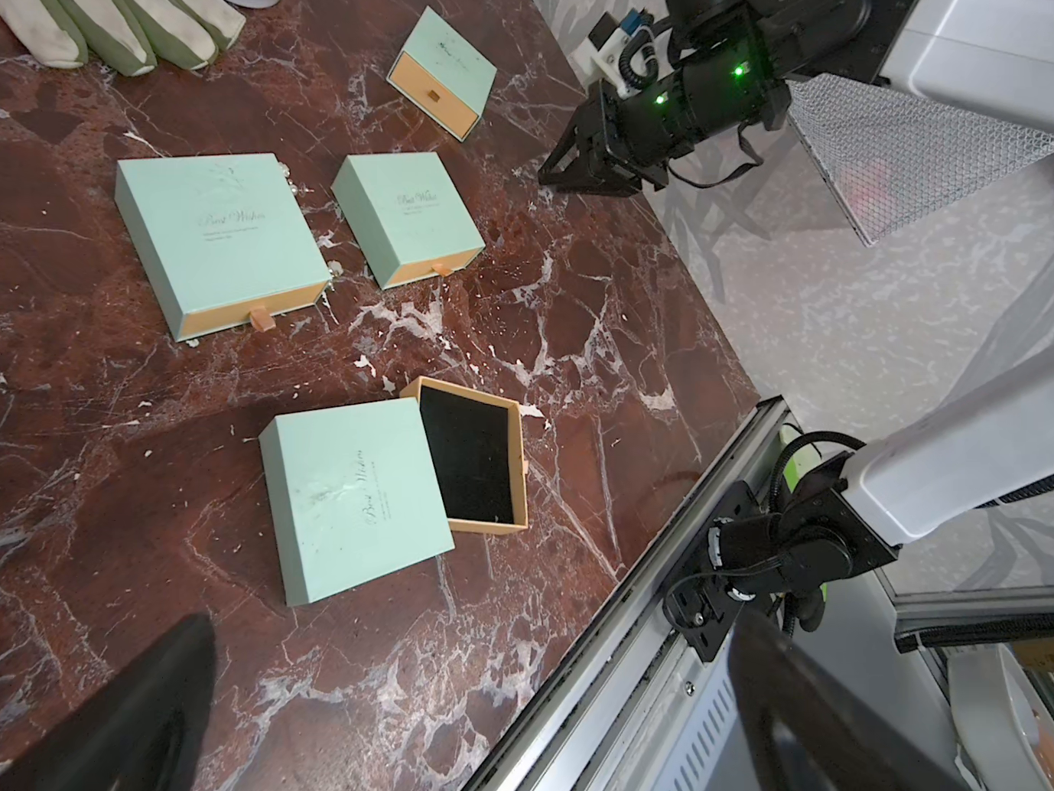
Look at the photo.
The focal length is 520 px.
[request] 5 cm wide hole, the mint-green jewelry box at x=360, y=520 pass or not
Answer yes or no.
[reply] no
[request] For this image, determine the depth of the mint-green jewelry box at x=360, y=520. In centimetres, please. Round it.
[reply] I'd estimate 29 cm.
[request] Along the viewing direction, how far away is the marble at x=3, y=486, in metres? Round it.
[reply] It's 0.23 m away.
